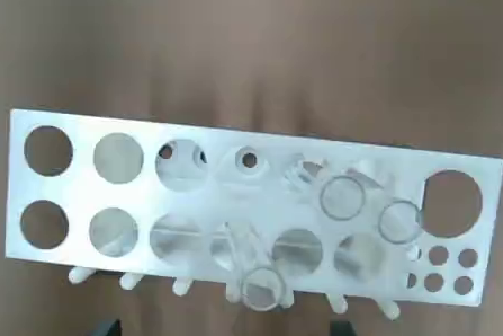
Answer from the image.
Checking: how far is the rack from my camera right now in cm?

19.6 centimeters.

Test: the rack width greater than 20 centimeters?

No.

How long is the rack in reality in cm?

22.0 centimeters.

